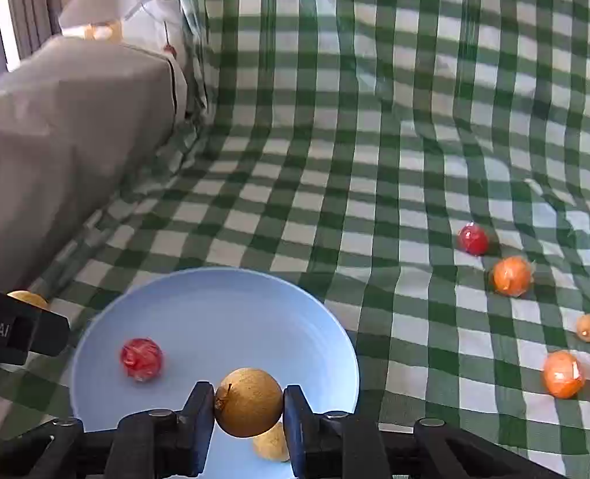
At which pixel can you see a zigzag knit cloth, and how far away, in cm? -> zigzag knit cloth not found
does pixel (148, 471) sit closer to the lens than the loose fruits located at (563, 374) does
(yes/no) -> yes
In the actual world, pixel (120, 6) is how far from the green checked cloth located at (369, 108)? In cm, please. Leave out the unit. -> 45
